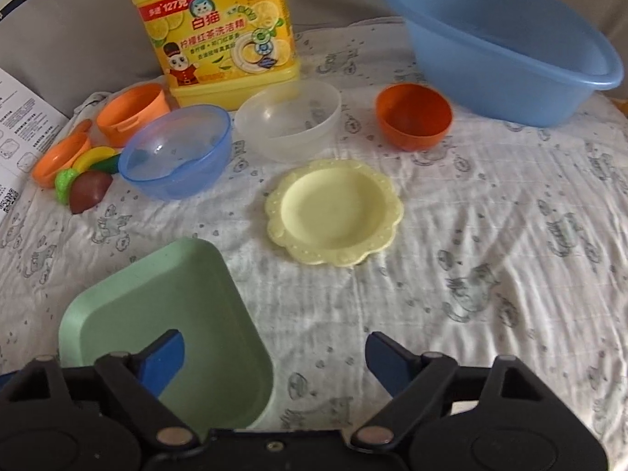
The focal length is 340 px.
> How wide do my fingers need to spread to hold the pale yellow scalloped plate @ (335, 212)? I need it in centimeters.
~9.7 centimeters.
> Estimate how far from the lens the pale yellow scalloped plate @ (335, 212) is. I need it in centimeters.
~24.1 centimeters.
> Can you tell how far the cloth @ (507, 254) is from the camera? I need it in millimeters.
~192 millimeters.
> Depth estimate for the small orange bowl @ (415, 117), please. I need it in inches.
~10.3 inches.
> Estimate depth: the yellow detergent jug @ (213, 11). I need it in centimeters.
~25.5 centimeters.
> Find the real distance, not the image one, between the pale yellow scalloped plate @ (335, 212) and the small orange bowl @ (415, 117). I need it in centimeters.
~12.1 centimeters.
